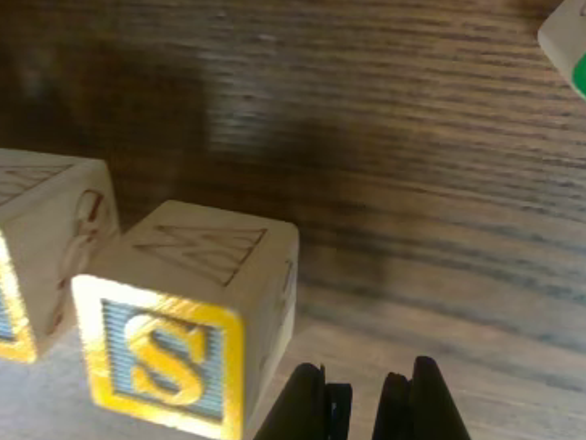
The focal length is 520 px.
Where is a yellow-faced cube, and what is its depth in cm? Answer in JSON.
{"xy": [184, 292], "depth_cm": 8.4}
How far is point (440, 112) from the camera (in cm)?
9.1
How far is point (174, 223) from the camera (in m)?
0.103
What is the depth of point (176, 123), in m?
0.104
